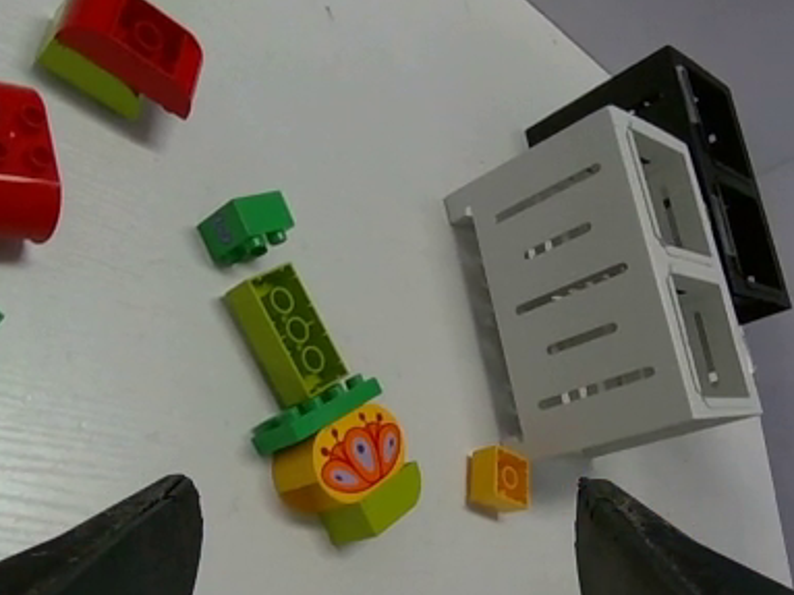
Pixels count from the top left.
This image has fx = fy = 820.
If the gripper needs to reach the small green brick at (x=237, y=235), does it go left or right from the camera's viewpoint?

Left.

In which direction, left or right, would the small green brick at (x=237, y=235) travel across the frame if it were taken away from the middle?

Left.

